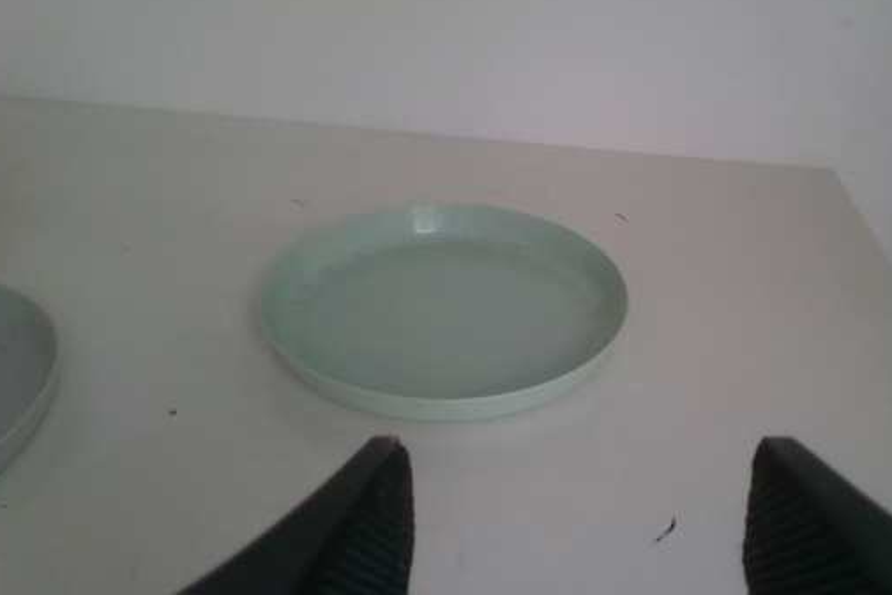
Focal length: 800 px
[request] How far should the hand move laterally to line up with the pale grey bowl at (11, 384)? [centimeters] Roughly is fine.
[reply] 24 centimeters left.
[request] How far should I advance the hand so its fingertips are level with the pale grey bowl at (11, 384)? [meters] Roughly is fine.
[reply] Around 0.21 meters.
